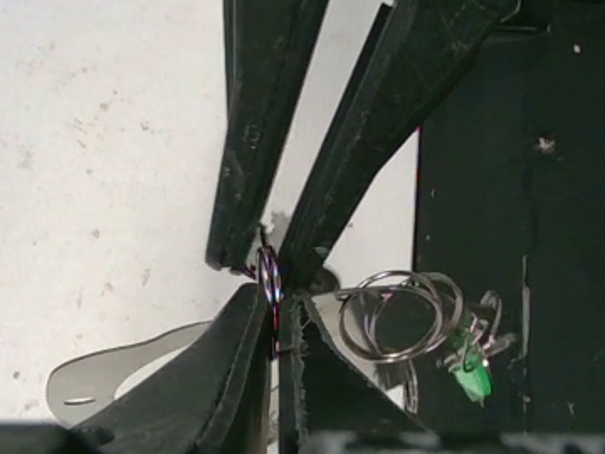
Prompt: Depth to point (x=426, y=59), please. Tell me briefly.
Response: The distance between the lens and point (x=426, y=59) is 12.5cm.

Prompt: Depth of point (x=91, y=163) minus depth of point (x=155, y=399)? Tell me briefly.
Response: In this image, point (x=91, y=163) is behind point (x=155, y=399) by roughly 38.2cm.

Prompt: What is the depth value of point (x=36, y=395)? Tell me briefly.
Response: From where the picture was taken, point (x=36, y=395) is about 41.5cm away.

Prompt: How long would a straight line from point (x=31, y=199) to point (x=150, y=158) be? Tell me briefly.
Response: Between point (x=31, y=199) and point (x=150, y=158), the distance is 8.0cm.

